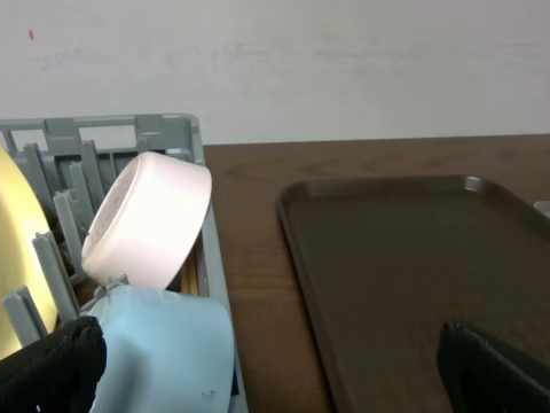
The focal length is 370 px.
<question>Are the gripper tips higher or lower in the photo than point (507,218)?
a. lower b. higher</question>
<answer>a</answer>
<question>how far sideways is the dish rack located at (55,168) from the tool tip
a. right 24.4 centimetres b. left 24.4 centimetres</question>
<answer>b</answer>
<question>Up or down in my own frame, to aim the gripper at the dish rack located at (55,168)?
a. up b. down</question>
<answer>b</answer>
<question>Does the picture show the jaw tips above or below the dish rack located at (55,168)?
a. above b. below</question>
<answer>b</answer>
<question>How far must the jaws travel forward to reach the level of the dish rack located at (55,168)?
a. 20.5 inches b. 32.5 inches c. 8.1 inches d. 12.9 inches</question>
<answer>d</answer>
